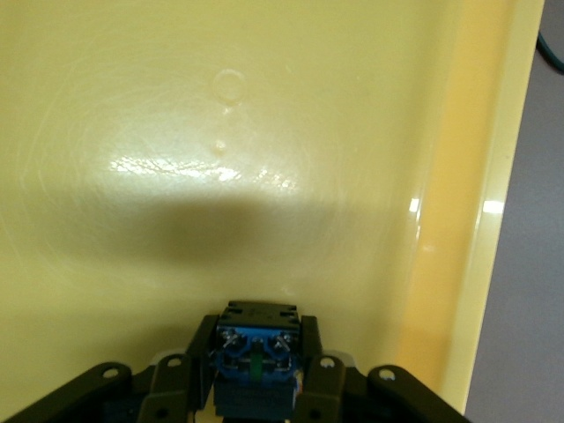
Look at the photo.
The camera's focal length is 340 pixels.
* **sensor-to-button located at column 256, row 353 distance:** 0.13 m
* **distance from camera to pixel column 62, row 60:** 0.15 m
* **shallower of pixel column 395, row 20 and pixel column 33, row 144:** pixel column 33, row 144
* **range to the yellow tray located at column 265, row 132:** 0.16 m
